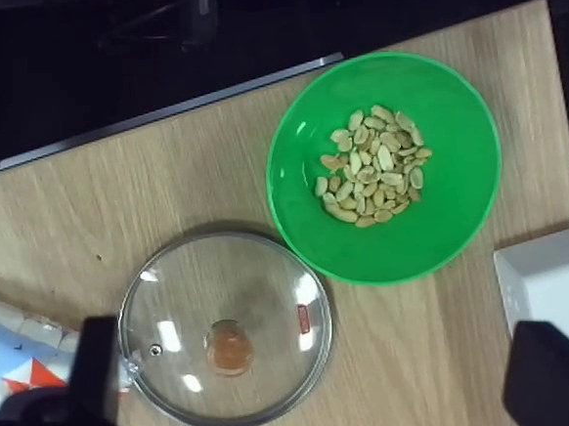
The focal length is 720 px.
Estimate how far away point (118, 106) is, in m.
1.293
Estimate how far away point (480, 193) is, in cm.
48.7
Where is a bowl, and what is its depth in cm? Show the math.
Position in the image: (391, 252)
Endpoints: (267, 169), (500, 169)
Apparent size = 500 - 267 = 233 px
True size ≈ 15.4 cm
Depth = focal length · true size / apparent size = 720 · 15.4 / 233 = 47.6 cm
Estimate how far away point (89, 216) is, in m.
0.563
